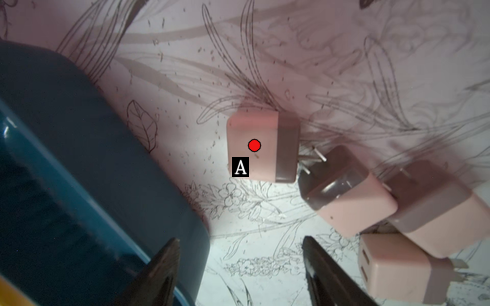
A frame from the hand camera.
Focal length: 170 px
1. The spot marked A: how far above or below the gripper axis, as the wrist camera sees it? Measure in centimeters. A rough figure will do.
Up by 4 centimetres
